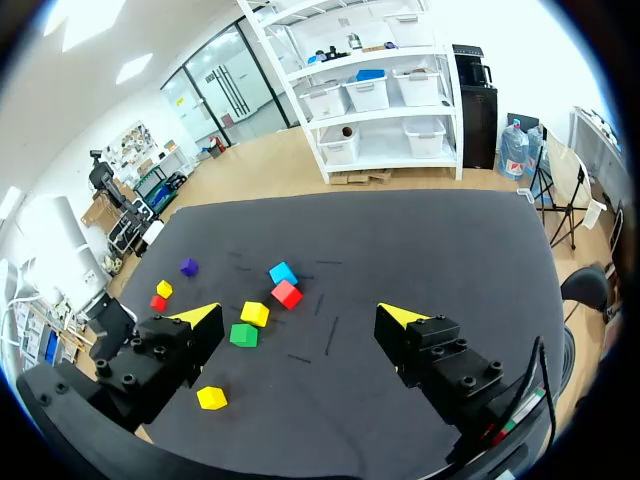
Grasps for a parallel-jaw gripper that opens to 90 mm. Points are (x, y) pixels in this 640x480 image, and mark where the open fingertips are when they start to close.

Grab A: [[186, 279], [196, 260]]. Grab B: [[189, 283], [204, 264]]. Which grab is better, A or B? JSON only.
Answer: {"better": "A", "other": "slips"}

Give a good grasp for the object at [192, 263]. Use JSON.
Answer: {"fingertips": [[184, 279], [198, 260]]}

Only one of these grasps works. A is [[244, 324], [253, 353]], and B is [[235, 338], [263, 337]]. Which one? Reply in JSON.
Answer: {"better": "B", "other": "blocked"}

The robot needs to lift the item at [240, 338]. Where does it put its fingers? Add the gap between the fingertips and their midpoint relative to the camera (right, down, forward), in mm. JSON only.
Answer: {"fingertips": [[231, 346], [266, 343]], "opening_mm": 67, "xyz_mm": [-91, 172, 284]}

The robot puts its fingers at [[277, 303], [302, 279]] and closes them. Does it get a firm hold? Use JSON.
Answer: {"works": true}

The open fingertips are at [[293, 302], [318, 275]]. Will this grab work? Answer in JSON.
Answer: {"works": false, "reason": "finger_hits_object"}

